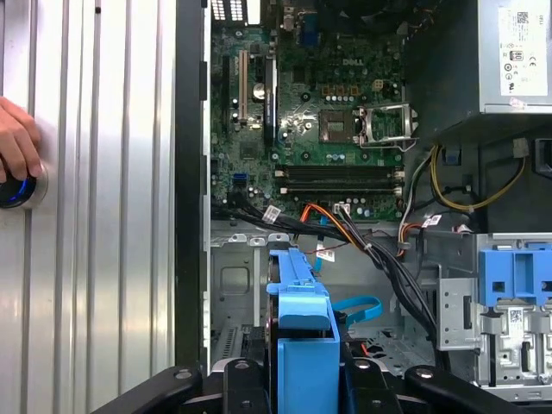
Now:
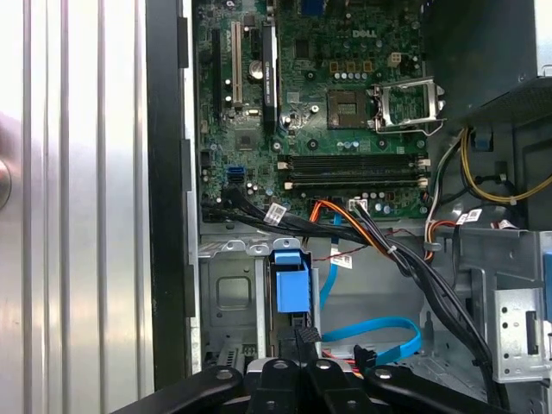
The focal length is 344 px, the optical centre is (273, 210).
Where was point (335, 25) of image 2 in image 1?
[327, 54]
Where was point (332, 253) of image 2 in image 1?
[318, 248]
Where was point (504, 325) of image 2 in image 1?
[446, 306]
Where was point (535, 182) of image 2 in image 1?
[491, 193]
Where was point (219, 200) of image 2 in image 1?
[225, 201]
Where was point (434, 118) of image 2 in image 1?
[408, 137]
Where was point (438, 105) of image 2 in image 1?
[412, 126]
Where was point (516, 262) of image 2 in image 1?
[461, 258]
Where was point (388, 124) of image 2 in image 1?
[370, 140]
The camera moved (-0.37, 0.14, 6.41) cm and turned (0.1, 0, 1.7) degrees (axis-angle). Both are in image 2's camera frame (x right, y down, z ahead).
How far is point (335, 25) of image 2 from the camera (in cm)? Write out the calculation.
Same point in image 1: (327, 54)
Lens distortion: small
Without the rotation = (327, 54) rotated by (-0.1, 0, -1.7) degrees = (322, 53)
Disparity in y = 53 - 25 = 28 px
Pixels from centre = 53 - 210 = -157 px
Depth = (focal length * move down - pixels from centre * move ahead) / disparity = (344 * 0.14 - (-157) * 6.41) / 28 = (48.16 - (-1006.37)) / 28 = 1054.53 / 28 = 37.7 cm
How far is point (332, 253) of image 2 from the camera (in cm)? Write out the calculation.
Same point in image 1: (318, 248)
Lens distortion: small
Without the rotation = (318, 248) rotated by (-0.1, 0, -1.7) degrees = (319, 247)
Disparity in x = 319 - 332 = -13 px
Pixels from centre = 319 - 273 = 46 px
Depth = (focal length * move right - pixels from centre * move ahead) / disparity = (344 * (-0.37) - 46 * 6.41) / (-13) = (-127.28 - 294.86) / (-13) = -422.14 / (-13) = 32.5 cm
